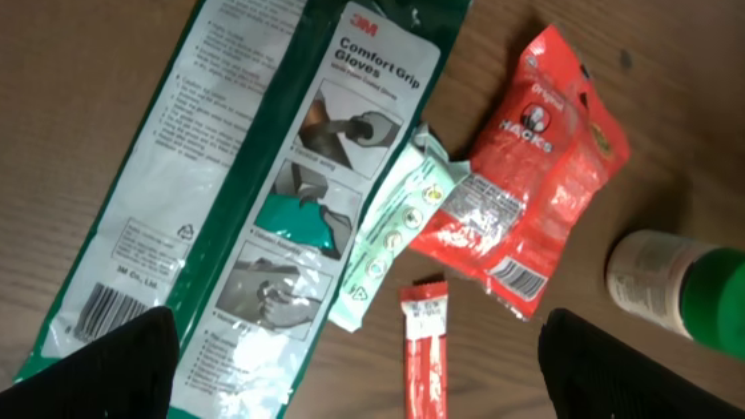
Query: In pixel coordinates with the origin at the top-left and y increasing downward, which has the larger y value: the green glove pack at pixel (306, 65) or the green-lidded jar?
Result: The green-lidded jar
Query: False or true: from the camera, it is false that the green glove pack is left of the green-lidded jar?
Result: False
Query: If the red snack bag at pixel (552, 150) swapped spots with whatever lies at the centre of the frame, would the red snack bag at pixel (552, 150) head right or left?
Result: Left
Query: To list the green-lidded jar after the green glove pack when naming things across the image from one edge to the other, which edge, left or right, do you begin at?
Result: Left
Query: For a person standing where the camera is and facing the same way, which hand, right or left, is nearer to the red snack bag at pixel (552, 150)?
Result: Right
